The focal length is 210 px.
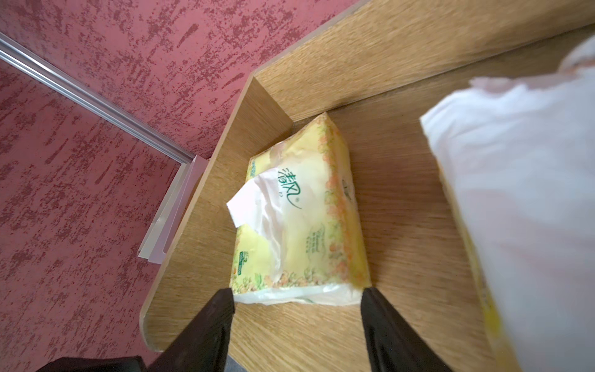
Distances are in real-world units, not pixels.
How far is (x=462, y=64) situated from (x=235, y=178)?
224mm

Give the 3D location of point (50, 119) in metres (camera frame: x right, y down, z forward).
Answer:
(-0.544, -0.132, 0.465)

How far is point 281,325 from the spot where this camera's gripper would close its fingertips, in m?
0.094

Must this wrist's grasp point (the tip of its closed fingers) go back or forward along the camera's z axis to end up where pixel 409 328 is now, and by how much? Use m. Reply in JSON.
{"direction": "back", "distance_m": 0.026}

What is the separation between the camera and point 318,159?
0.158 meters

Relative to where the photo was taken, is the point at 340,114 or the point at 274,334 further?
the point at 340,114

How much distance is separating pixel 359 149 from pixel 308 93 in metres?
0.091

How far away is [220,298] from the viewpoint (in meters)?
0.086

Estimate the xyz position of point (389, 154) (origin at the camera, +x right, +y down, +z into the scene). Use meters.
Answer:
(0.082, -0.022, 0.178)

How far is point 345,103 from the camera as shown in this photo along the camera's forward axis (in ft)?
0.792

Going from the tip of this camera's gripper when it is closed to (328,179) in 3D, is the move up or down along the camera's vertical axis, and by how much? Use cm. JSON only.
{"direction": "up", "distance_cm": 5.3}

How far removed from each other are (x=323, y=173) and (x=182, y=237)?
5.01 inches

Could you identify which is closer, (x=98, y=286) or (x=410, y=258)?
(x=410, y=258)

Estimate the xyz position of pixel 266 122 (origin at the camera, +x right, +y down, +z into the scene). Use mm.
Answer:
(-33, -69, 256)

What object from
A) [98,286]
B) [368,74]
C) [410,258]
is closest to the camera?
[410,258]

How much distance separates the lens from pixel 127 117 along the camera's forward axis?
55.5 cm

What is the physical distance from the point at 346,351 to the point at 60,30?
0.615m

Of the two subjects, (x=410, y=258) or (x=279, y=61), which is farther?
(x=279, y=61)

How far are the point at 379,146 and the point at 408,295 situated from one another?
0.113 meters

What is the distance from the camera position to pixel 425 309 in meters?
0.120

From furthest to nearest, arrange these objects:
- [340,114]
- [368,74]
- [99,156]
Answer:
1. [99,156]
2. [340,114]
3. [368,74]

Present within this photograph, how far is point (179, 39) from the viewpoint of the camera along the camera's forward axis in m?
0.335

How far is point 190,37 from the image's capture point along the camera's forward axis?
32.8 centimetres

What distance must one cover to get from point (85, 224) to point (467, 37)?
28.51 inches

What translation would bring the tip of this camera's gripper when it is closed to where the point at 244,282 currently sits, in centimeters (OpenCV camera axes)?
(-3.6, 1.6, 5.5)

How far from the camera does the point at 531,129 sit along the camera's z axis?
6.3 cm

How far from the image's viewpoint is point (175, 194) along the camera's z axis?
0.532 m
